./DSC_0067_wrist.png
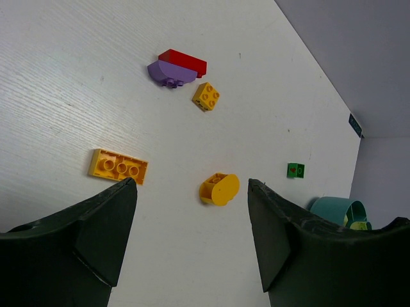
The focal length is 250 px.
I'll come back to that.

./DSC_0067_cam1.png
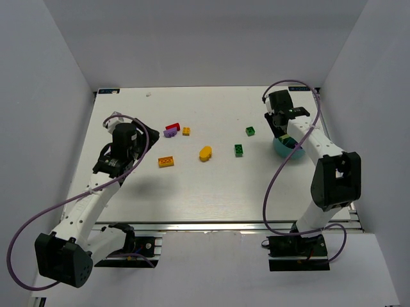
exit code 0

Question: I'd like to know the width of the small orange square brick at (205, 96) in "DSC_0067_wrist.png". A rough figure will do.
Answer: 35 millimetres

